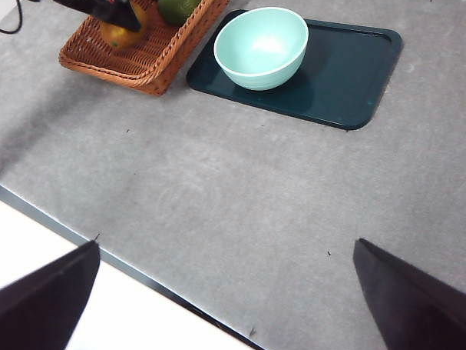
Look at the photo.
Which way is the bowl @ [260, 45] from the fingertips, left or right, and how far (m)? 0.048 metres right
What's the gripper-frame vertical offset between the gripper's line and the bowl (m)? 0.055 metres up
